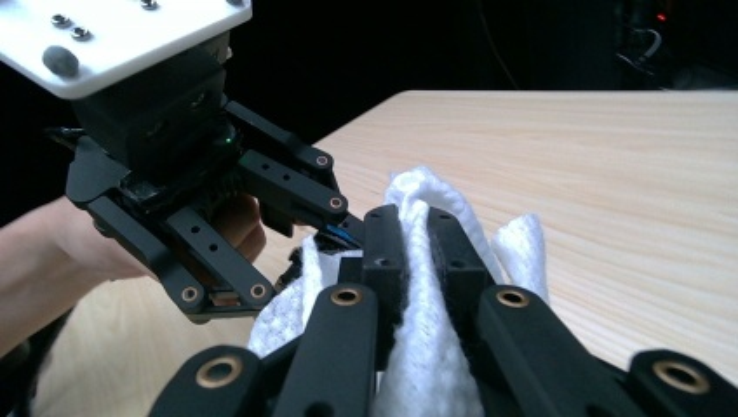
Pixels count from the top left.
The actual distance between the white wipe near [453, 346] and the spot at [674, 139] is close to 34 cm.
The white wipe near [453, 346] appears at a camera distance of 7 cm.
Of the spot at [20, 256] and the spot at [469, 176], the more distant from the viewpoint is the spot at [469, 176].
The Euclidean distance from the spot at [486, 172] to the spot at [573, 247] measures 13 cm.
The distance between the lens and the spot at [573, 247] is 25 cm.
